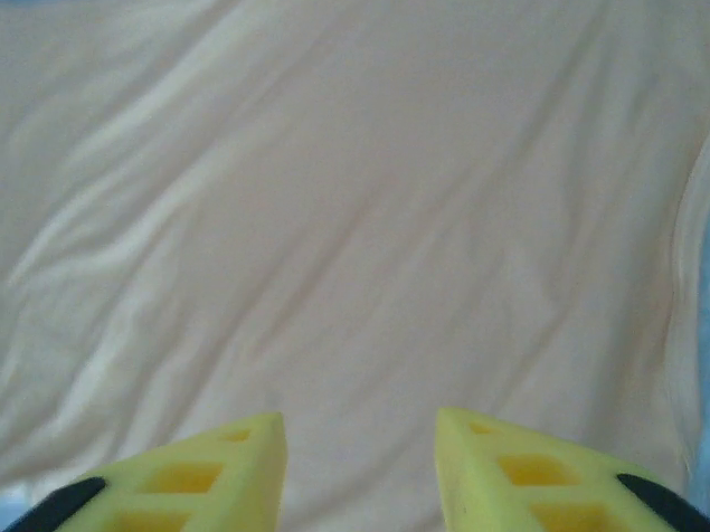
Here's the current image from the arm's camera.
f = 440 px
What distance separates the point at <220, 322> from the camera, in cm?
30.1 cm or so.
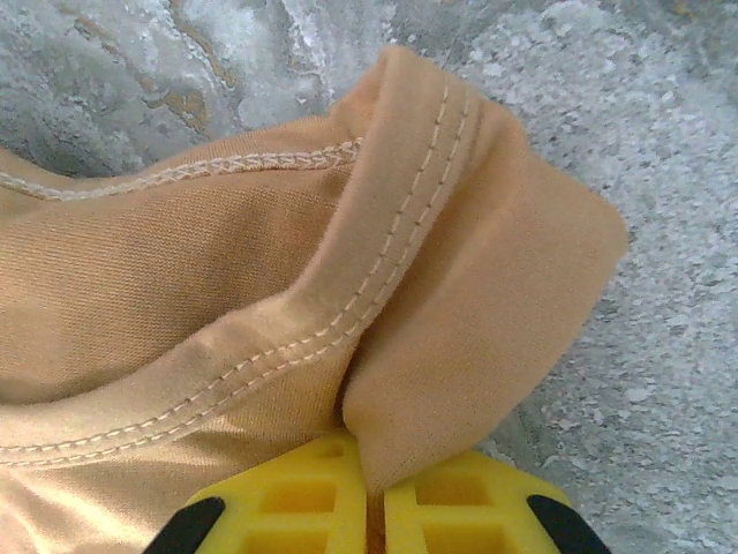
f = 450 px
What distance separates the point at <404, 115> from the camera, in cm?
6.3 cm or so.
